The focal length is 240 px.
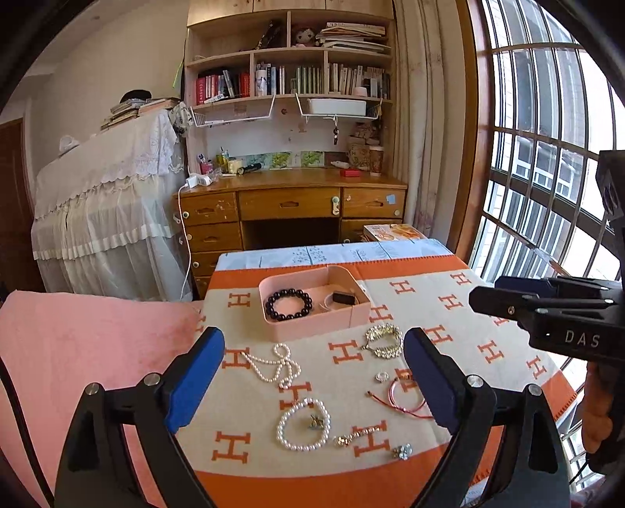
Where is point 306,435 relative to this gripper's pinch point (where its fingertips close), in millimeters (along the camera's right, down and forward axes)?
(-6, 178, 114)

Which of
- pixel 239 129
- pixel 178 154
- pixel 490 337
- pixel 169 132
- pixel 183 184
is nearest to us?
pixel 490 337

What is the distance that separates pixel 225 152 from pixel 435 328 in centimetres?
152.7

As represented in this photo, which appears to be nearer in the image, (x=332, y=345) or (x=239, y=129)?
(x=332, y=345)

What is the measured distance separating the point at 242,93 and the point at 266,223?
32.19 inches

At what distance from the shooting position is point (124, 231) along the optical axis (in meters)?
0.986

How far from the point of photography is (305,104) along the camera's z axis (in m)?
1.111

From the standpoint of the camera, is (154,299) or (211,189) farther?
(154,299)

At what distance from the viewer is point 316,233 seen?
1502 mm

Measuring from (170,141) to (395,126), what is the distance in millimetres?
1230

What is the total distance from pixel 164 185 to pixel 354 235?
42.10 inches

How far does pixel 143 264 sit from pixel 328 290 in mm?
1139

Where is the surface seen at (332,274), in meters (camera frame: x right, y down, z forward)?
(0.045, 0.019, 0.499)

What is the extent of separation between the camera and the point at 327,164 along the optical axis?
4.999 feet

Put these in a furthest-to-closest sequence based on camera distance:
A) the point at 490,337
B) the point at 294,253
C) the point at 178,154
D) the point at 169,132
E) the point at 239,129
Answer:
the point at 239,129 > the point at 178,154 > the point at 169,132 > the point at 294,253 > the point at 490,337

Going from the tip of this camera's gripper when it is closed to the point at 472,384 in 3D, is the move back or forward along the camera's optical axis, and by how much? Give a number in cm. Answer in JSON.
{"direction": "back", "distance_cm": 6.7}

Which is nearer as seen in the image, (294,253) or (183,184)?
(294,253)

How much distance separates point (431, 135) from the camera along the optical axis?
36.29 inches

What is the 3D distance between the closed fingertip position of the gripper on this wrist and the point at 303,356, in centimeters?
25.1

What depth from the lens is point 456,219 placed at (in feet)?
3.106

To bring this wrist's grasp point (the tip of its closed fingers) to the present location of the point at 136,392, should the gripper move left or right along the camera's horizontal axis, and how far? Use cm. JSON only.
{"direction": "left", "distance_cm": 6.2}

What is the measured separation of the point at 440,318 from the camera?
1.356 ft

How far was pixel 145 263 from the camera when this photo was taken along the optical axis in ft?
3.595

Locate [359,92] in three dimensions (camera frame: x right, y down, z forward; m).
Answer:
(0.265, -0.950, 1.057)

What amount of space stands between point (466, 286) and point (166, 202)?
1.369m

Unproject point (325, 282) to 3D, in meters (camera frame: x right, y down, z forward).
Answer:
(0.030, 0.037, 0.506)

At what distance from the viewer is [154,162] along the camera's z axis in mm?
993
